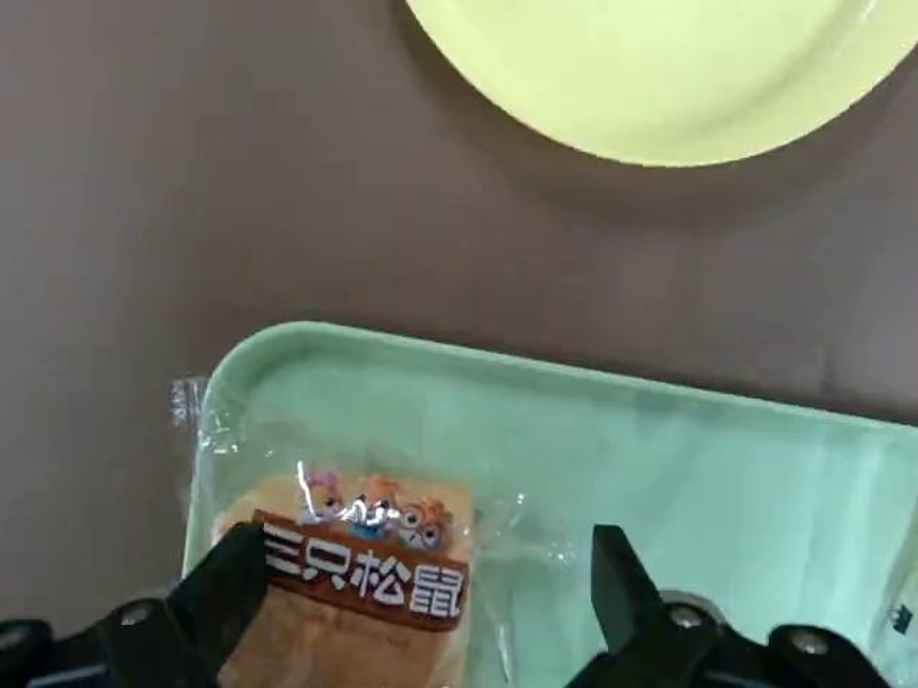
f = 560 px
[request] Should the yellow plate at column 649, row 82 be moved right or left so that it lands in the horizontal middle of the photo?
[reply] left
[request] Hey, is the green tray at column 763, row 508 off to the left of your fingertips? Return a boolean.
[reply] False
[request] gripper goes 7.6 cm forward, fingertips short of the yellow plate at column 649, row 82? Return a boolean.
[reply] False
[request] If the gripper has to reach the yellow plate at column 649, row 82, which way should it move vertically in the image, up or down?
[reply] up
[request] Judging by the image, which way, down or up, should the green tray at column 763, row 508 go to reach the yellow plate at column 649, row 82?
[reply] up
